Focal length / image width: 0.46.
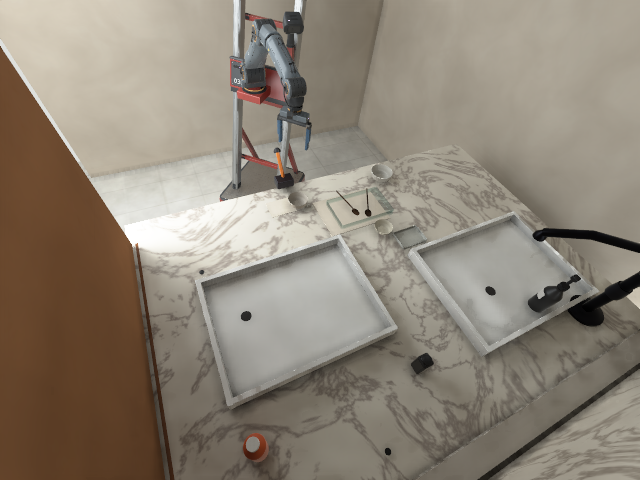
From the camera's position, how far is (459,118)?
2.32 meters

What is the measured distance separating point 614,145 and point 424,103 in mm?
1385

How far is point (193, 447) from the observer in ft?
3.05

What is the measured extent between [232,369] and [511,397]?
0.98 metres

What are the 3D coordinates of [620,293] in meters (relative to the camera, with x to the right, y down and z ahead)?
(1.138, 0.203, 1.173)

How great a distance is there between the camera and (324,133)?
3491mm

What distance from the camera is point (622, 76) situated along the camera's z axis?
1.44m

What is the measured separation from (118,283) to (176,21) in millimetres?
2079

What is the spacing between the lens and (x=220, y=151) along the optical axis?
3119mm

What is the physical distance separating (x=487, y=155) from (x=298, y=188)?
4.783 ft

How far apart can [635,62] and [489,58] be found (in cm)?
77.4

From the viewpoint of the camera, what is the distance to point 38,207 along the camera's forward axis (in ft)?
2.16

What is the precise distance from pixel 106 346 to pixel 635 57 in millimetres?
2306

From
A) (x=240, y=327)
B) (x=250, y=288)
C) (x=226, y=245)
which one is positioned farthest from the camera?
(x=226, y=245)

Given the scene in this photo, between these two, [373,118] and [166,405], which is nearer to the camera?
[166,405]

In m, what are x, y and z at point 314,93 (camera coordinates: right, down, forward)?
(-0.055, -1.455, 3.076)

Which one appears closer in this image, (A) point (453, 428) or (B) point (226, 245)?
(A) point (453, 428)

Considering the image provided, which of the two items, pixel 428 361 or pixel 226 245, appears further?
pixel 226 245

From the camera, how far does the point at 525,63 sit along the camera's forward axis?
1802mm

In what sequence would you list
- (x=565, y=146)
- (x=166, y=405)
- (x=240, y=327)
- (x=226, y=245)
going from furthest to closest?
(x=565, y=146), (x=226, y=245), (x=240, y=327), (x=166, y=405)

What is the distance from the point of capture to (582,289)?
4.550ft

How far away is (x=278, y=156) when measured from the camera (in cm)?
154.9

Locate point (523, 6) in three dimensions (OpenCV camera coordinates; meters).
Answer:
(1.134, -1.301, 1.727)
